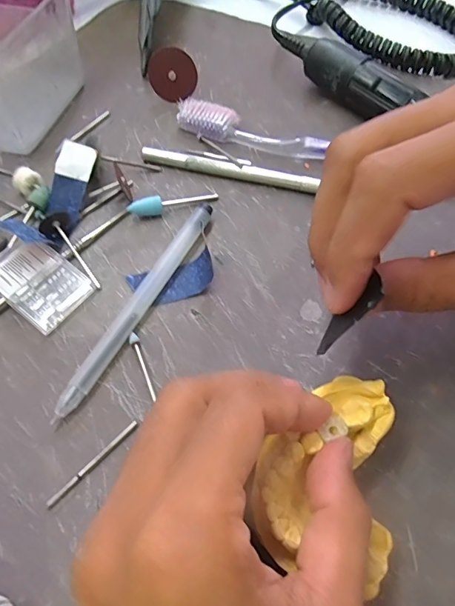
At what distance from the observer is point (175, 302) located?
0.683ft

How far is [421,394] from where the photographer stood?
0.18 metres

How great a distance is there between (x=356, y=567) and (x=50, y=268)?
0.583ft

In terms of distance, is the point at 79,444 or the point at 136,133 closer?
the point at 79,444

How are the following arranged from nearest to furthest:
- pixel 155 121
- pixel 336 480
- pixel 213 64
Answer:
pixel 336 480
pixel 155 121
pixel 213 64

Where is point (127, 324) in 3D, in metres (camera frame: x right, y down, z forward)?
(-0.046, 0.010, 0.197)

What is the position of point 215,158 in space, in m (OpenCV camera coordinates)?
(-0.007, -0.085, 0.252)

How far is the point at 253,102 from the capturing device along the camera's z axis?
0.947ft

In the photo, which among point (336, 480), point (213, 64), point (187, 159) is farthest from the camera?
point (213, 64)

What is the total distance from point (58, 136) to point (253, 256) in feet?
0.50

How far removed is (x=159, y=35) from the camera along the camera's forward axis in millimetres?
330

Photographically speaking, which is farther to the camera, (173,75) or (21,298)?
(173,75)

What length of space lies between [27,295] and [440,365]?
192 mm

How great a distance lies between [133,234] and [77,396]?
0.09 m

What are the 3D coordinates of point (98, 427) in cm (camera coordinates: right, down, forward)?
(-5.4, 5.2, 17.9)

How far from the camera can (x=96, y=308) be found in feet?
0.68

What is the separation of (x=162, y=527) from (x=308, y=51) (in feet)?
0.95

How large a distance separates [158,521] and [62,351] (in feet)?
0.39

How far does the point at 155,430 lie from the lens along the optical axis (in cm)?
12.6

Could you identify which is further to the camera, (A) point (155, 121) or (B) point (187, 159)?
(A) point (155, 121)

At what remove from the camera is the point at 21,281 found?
0.20 metres

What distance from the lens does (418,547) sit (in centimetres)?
15.6

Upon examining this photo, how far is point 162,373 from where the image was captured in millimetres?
190
